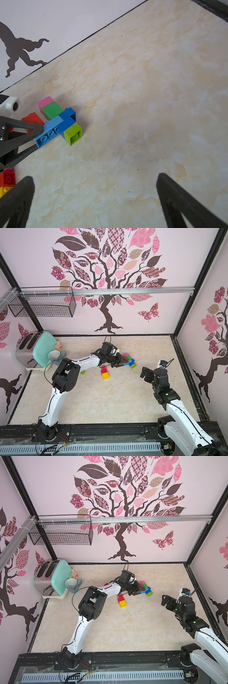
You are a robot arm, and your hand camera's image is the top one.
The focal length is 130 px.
side shift to align with the light-blue brick located at [49, 132] = left by 9.4 centimeters
remaining TCP advance to the light-blue brick located at [49, 132] = 14.6 centimeters
